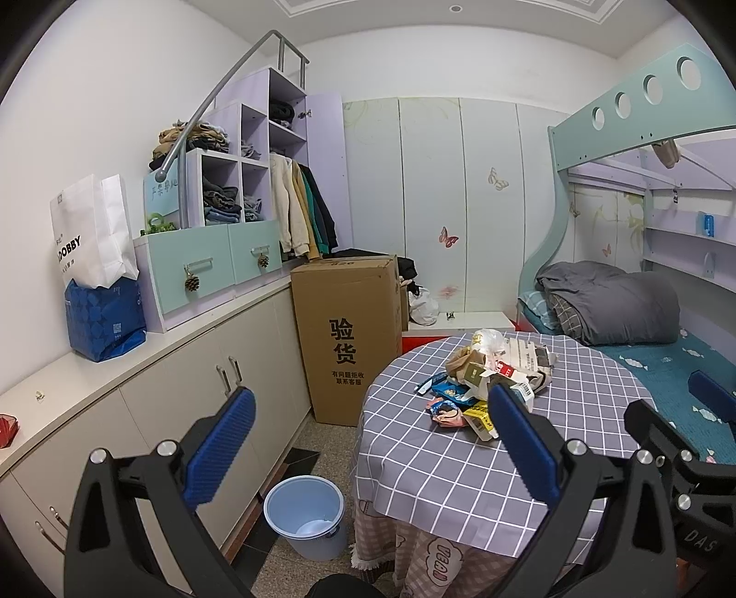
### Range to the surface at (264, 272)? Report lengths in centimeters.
119.8

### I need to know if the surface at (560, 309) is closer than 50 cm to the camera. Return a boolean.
false

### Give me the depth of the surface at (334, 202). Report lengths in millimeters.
1712

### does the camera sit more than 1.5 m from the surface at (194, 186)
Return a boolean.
false

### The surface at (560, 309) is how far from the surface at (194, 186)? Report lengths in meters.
1.683

